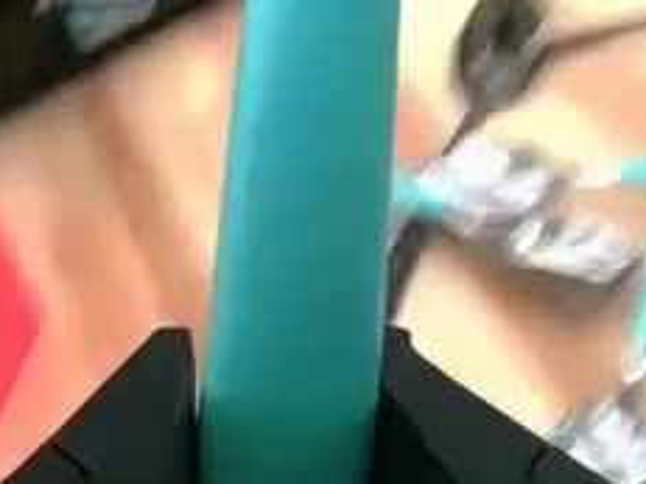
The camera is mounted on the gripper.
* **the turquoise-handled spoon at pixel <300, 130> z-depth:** 83 mm.
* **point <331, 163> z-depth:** 84 mm.
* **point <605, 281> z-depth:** 394 mm.
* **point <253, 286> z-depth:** 85 mm.
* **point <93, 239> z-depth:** 479 mm.
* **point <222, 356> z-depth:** 86 mm.
